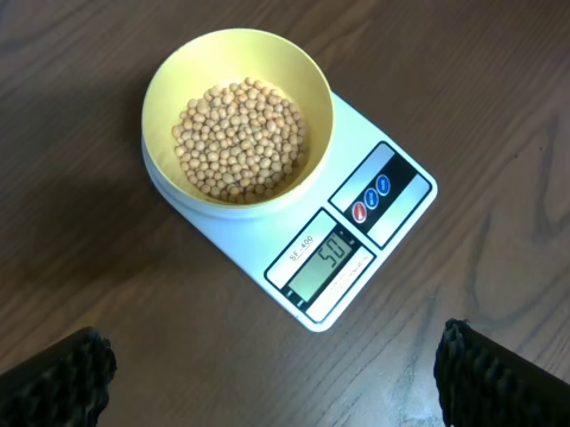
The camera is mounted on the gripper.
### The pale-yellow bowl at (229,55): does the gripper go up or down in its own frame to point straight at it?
Up.

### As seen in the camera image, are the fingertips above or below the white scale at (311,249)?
Below.

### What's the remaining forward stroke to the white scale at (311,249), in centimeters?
Approximately 17 centimeters.

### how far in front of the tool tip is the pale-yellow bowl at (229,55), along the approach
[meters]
Approximately 0.22 meters.

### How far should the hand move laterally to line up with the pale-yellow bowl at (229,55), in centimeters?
Left: 3 centimeters.

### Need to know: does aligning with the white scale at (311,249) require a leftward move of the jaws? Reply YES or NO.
NO.

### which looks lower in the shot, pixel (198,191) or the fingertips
The fingertips.

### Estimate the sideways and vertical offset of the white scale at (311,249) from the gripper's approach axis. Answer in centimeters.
Right: 3 centimeters, then down: 8 centimeters.

